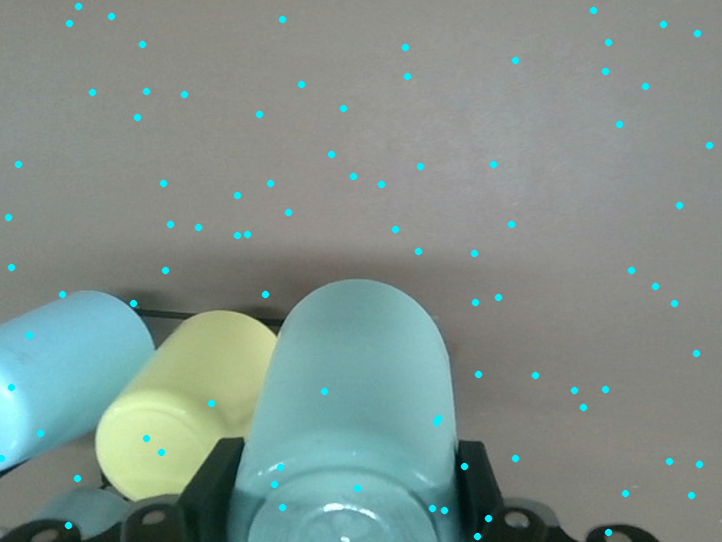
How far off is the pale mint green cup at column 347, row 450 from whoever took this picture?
12.9 centimeters

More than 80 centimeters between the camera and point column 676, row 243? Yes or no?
no

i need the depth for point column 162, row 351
26.9 centimeters

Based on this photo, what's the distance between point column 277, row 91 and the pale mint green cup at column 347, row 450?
28.6 centimeters

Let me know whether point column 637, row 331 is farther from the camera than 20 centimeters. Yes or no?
yes

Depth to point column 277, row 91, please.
36.0 centimeters

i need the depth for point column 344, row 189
36.4 centimeters

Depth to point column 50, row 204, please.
38.7 centimeters

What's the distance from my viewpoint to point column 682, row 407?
35.9 centimeters

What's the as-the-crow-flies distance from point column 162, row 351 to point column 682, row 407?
33.5 centimeters

